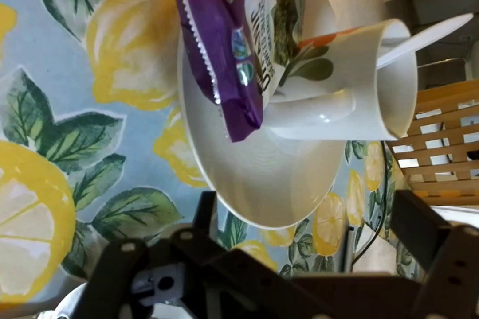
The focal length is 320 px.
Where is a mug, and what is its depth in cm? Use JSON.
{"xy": [342, 101], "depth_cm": 20.4}
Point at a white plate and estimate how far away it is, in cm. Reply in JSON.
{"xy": [269, 173], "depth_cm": 27.9}
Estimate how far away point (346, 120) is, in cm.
21.8
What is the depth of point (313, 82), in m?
0.23
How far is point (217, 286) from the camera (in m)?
0.09
